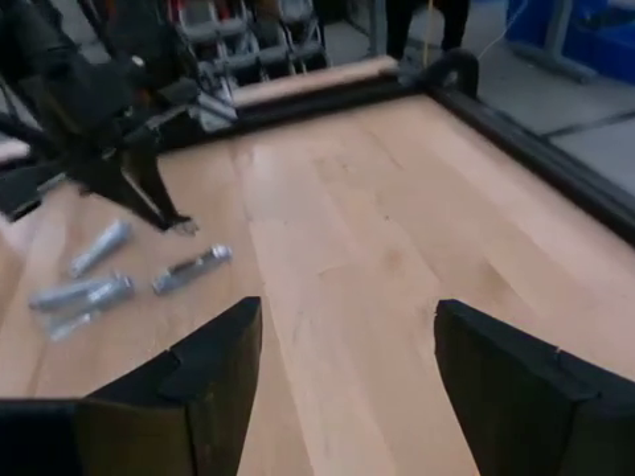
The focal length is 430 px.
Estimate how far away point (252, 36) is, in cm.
205.1
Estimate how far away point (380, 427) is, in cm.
26.5
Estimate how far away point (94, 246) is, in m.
0.45
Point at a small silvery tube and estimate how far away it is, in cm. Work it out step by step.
Position in the image: (114, 236)
Endpoints: (71, 276), (128, 223)
Apparent size = √((128 - 71)² + (276 - 223)²) = 78 px
Actual size ≈ 8.0 cm
Distance from the camera = focal length × actual size / apparent size = 430 × 8.0 / 78 = 44.1 cm
